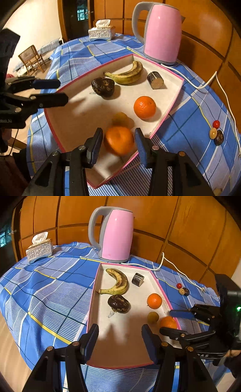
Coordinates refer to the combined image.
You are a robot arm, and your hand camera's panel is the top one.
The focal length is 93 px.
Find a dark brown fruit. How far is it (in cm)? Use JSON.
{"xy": [103, 87], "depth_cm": 17.3}
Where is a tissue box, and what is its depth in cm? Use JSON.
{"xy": [101, 32], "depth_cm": 46.7}
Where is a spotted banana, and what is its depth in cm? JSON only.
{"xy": [128, 74], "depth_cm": 20.4}
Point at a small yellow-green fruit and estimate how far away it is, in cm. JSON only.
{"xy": [120, 118], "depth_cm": 14.1}
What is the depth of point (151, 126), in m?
0.153
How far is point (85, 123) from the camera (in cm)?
15.7
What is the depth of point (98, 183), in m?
0.096
